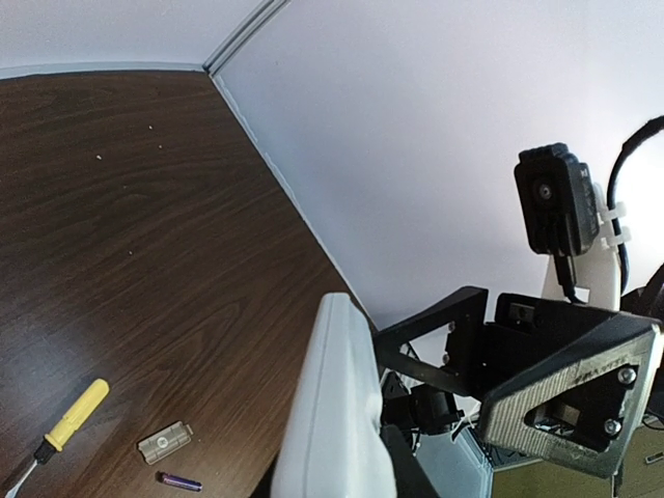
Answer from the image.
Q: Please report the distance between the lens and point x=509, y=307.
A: 18.9 cm
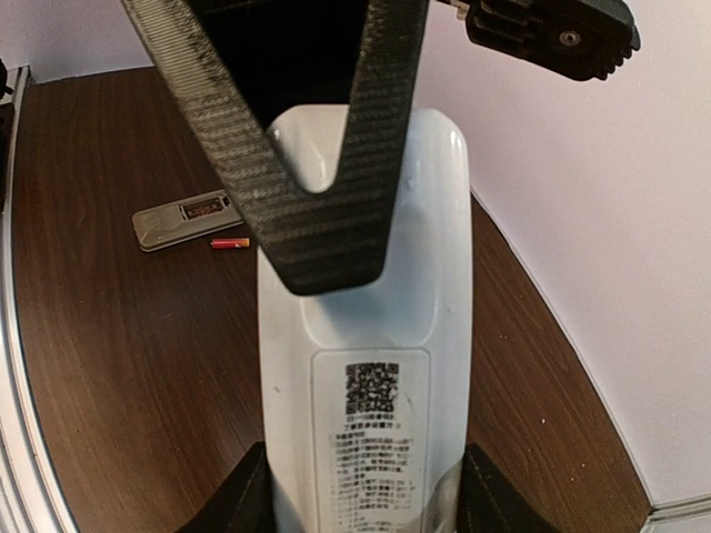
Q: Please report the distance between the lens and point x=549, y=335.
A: 55.5 cm
